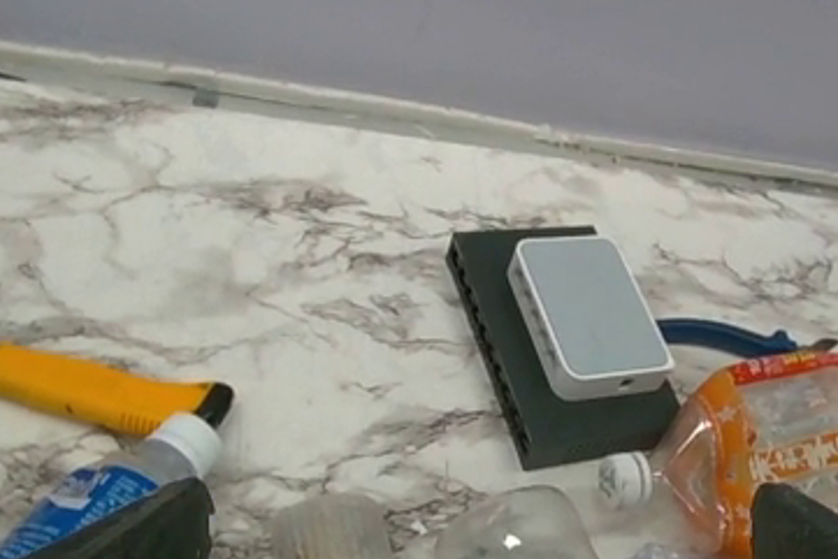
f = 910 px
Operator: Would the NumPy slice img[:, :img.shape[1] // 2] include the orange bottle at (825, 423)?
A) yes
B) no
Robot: B
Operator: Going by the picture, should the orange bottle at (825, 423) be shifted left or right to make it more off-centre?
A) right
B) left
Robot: A
